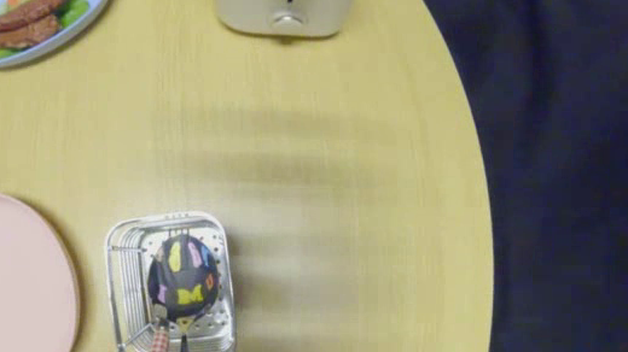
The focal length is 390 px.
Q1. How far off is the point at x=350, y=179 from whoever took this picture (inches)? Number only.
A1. 14.0

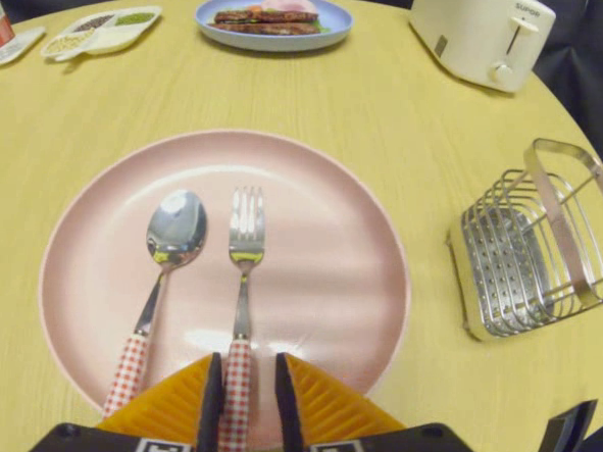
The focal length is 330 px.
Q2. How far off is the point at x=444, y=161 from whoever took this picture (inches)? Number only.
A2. 10.1

